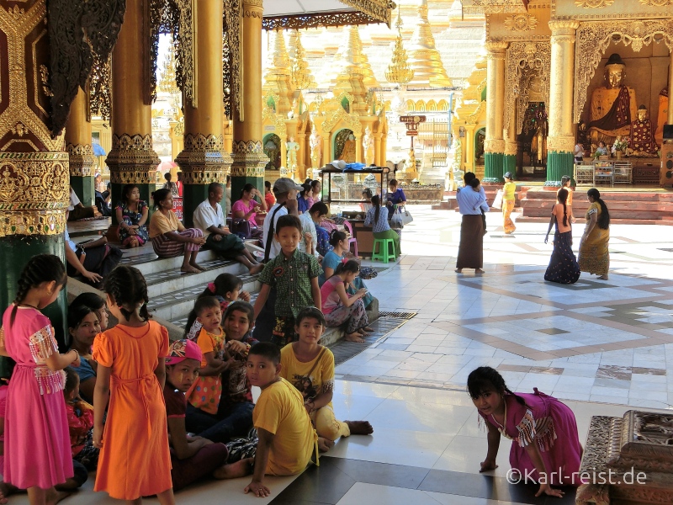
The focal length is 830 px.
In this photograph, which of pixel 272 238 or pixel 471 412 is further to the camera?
pixel 272 238

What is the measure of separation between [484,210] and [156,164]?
16.4 ft

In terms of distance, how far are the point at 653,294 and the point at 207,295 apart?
7.52 meters

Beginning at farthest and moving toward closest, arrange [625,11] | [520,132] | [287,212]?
1. [520,132]
2. [625,11]
3. [287,212]

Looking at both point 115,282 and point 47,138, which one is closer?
point 115,282

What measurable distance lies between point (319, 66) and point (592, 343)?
36.4 metres

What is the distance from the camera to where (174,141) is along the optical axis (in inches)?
1389

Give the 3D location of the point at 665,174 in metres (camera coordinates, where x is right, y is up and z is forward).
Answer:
(9.89, 2.34, 25.06)

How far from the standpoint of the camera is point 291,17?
1723 centimetres

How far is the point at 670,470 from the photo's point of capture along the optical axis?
3.36 meters

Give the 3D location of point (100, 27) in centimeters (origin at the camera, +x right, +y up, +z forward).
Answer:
(-150, 143, 530)

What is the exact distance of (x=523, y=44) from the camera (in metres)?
27.1

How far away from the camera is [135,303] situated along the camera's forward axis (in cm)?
415

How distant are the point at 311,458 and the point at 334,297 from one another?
3.73 meters

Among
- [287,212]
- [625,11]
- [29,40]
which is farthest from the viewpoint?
[625,11]

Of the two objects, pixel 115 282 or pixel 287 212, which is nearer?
pixel 115 282

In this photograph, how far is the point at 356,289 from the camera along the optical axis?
907 centimetres

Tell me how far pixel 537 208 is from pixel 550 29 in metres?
6.01

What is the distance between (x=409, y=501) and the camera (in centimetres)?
458

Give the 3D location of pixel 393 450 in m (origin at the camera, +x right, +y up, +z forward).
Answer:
(0.36, -1.27, 5.35)

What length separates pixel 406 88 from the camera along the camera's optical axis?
3709 cm

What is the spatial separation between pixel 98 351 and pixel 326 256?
4.95 metres

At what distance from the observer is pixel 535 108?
96.4ft
